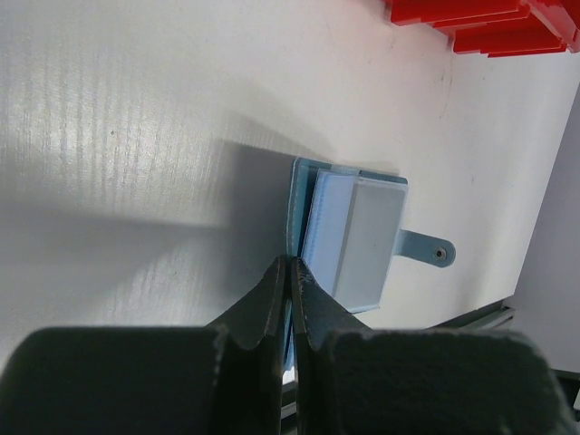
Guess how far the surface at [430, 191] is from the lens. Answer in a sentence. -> It's about 31cm away.
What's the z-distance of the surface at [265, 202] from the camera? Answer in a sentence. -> It's about 18cm away.
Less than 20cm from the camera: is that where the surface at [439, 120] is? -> no
